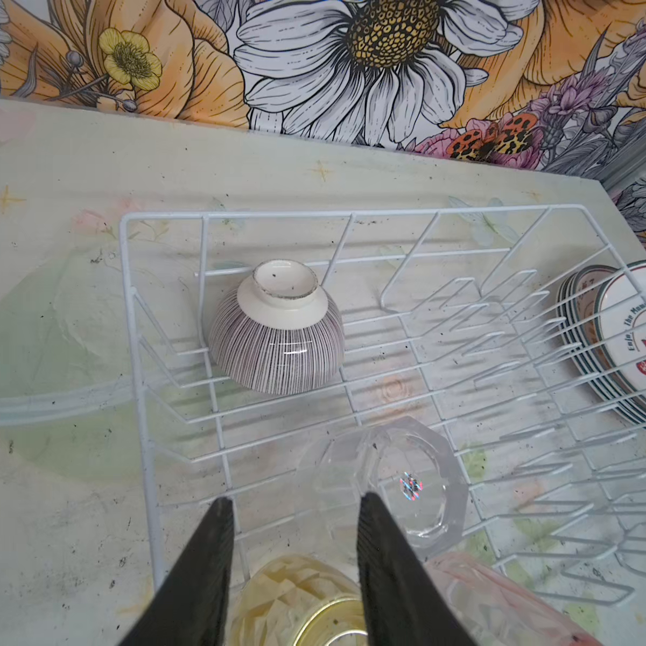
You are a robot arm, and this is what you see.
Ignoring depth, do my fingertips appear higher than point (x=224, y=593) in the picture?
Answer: Yes.
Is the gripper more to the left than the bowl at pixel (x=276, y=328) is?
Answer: no
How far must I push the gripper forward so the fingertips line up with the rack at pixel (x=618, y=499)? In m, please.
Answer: Close to 0.183m.
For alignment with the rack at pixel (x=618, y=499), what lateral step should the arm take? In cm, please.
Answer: Approximately 32.7cm to the right.
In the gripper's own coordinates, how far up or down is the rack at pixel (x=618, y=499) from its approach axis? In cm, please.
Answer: You'd move 23.6cm down.
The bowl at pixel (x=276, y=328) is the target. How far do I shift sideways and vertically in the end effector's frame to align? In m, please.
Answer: You'd move 0.012m to the left and 0.037m down.
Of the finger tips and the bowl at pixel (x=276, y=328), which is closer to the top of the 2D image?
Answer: The bowl at pixel (x=276, y=328) is closer to the top edge than the finger tips.
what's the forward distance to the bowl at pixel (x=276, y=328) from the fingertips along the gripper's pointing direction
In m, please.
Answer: 0.161m forward.
